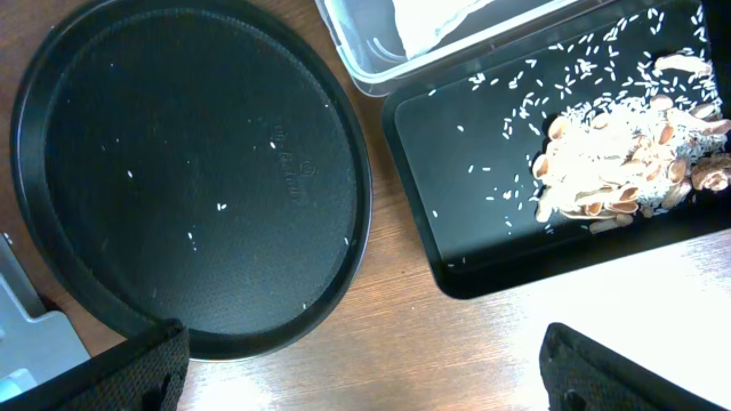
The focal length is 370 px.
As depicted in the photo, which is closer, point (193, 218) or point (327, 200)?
point (327, 200)

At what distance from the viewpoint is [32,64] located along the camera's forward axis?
0.346m

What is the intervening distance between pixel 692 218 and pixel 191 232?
0.456m

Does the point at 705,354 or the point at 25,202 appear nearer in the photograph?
the point at 705,354

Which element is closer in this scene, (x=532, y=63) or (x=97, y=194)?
(x=532, y=63)

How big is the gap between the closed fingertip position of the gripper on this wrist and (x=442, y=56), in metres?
0.186

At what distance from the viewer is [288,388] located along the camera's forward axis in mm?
414

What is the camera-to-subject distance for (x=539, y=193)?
0.329 m

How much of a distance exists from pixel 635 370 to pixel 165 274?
1.389 ft

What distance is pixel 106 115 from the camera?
0.364 m

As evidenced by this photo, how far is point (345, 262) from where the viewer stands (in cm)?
35.8

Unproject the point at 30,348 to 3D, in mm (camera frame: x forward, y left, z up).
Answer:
(387, 349, -152)

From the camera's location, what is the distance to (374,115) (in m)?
0.334

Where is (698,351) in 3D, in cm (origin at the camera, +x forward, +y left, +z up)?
(34.6, -31.7, -13.8)

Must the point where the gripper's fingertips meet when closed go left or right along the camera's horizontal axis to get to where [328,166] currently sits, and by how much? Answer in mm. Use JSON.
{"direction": "left", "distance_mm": 31}

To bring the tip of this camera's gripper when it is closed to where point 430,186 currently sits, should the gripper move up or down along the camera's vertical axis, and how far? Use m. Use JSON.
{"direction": "up", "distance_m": 0.051}

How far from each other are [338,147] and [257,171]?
8.3 centimetres

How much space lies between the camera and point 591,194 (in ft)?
1.043

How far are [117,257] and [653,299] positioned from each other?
541 mm

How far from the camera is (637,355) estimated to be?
1.164 feet

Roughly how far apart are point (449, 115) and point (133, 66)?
0.985 feet

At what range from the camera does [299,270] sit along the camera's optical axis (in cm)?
37.3

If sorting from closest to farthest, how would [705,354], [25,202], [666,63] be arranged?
[666,63] < [705,354] < [25,202]

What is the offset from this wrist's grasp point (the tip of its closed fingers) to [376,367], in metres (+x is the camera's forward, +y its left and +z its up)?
(0.299, -0.015, -0.138)

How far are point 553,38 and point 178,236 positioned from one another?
0.395 meters

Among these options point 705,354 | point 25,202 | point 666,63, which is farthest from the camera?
point 25,202

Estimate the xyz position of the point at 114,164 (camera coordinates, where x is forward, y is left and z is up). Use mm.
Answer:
(375, 253, 41)
